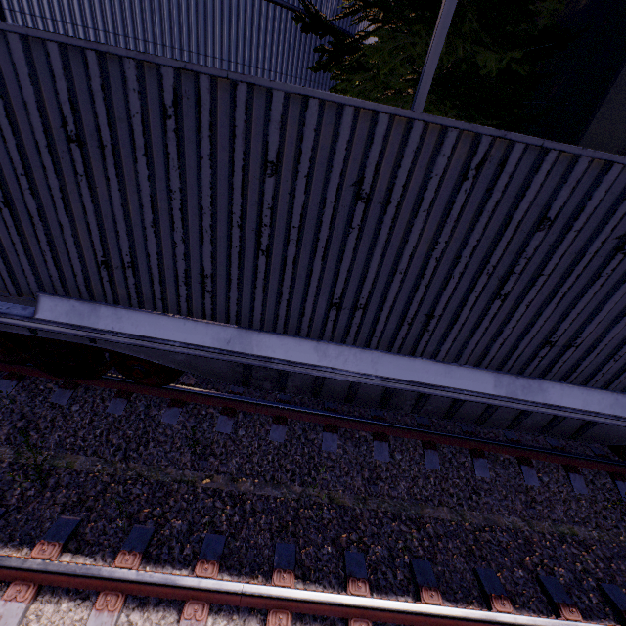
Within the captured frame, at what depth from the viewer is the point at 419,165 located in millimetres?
2660

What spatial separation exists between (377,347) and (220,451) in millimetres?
2553

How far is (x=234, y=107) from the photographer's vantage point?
247cm

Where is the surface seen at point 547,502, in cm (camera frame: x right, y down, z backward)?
(338, 273, -451)

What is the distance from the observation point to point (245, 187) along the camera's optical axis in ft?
9.26

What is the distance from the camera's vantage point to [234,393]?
4.86 m

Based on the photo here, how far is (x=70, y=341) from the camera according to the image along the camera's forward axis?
3.86 m

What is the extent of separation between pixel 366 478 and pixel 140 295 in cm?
374

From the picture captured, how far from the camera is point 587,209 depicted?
9.05ft

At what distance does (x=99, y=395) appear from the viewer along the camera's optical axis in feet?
14.9

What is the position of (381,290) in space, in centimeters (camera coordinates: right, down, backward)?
(74, -25, -336)

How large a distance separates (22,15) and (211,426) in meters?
8.96

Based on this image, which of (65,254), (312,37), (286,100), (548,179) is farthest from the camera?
(312,37)

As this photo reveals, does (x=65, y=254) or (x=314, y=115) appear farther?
(x=65, y=254)

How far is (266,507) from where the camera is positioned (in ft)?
12.6

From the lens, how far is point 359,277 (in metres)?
3.28

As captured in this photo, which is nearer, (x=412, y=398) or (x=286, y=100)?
(x=286, y=100)

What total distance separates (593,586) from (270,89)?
6298 millimetres

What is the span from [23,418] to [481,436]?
6.53 m

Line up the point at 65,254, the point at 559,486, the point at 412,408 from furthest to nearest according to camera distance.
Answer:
1. the point at 559,486
2. the point at 412,408
3. the point at 65,254

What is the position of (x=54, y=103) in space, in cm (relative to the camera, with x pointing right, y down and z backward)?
(-210, -171, -254)

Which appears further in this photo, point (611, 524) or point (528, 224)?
point (611, 524)

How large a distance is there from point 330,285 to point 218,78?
1.99 metres
